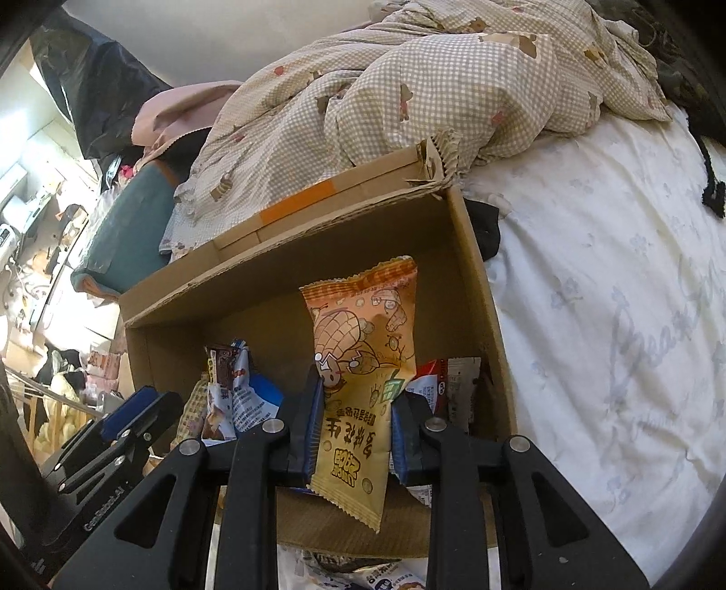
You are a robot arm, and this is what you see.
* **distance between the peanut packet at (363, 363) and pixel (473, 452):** 5.0 cm.
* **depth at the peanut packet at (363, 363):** 10.0 cm.
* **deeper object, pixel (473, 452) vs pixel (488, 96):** Pixel (488, 96).
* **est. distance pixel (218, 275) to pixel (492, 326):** 14.2 cm.
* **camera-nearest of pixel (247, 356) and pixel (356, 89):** Pixel (247, 356).
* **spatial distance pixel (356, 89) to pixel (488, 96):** 16.6 cm.
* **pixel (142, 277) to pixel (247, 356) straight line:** 47.6 cm.
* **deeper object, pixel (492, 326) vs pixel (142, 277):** Pixel (142, 277).
